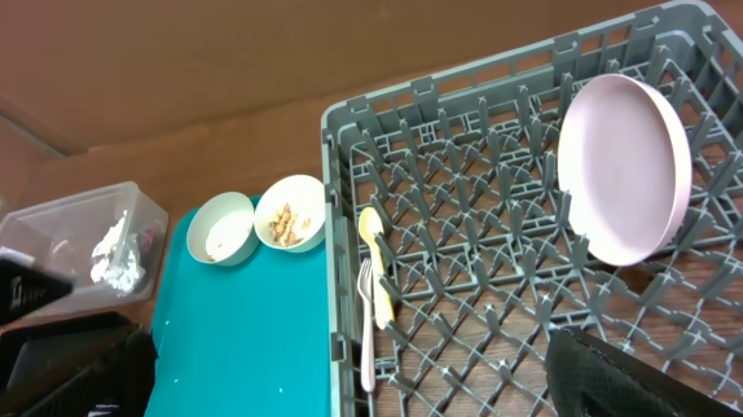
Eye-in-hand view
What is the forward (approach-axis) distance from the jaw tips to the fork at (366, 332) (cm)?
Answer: About 31.4 cm.
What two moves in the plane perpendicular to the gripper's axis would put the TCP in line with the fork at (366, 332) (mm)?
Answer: It's 18 mm to the right and 285 mm down in the gripper's frame.
